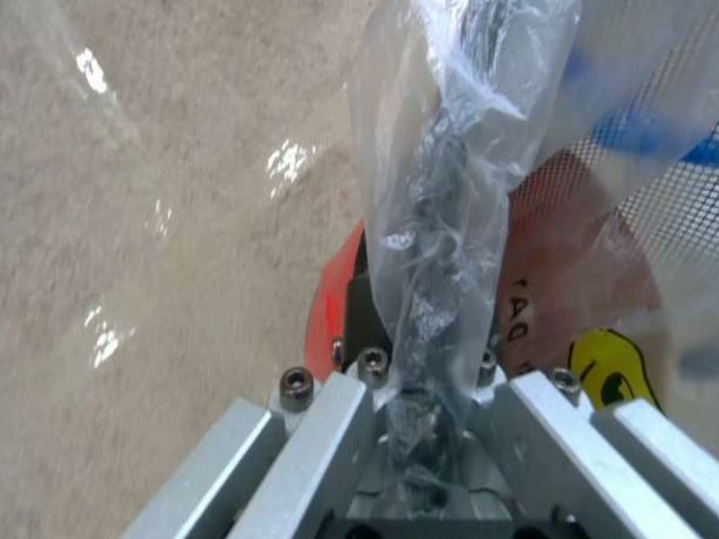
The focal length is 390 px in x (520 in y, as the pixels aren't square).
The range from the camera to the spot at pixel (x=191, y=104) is 47 centimeters.
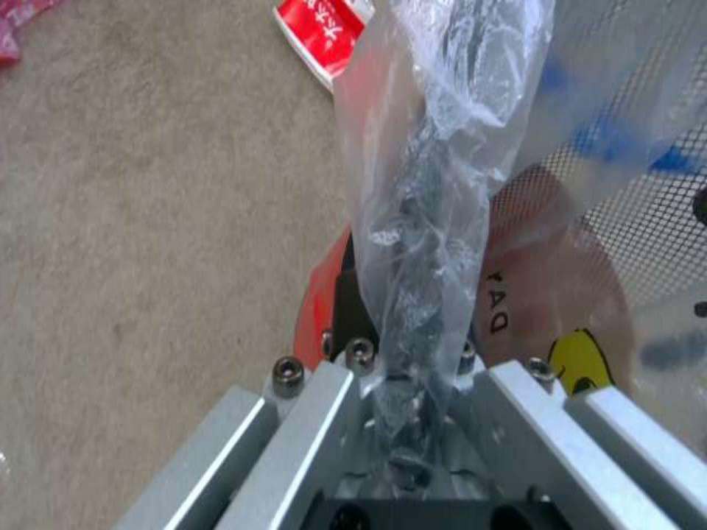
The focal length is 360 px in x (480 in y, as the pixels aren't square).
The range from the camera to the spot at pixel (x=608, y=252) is 20 centimeters.
